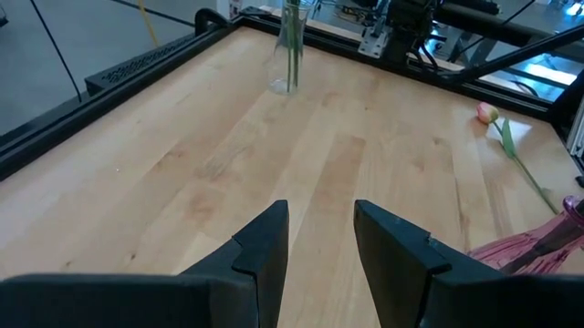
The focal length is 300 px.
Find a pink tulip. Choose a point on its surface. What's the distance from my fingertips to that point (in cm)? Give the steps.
Where the fingertips would meet: pixel (321, 218), depth ~ 11.0 cm
Pink tulip: pixel (487, 112), depth ~ 56.7 cm
Ahead = object depth - fingertip depth = 56.7 - 11.0 = 45.7 cm
Right of the fingertips ~ 36.4 cm
Down from the fingertips ~ -12.5 cm
Straight-line distance = sqrt(ahead**2 + right**2 + down**2) = sqrt(45.7**2 + 36.4**2 + (-12.5)**2) = 59.7 cm
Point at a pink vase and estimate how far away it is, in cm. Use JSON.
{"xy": [532, 251], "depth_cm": 23.9}
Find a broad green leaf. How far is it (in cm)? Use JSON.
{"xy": [505, 136], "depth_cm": 55.0}
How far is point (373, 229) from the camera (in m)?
0.088
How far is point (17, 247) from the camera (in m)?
0.264
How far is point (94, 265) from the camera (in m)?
0.265
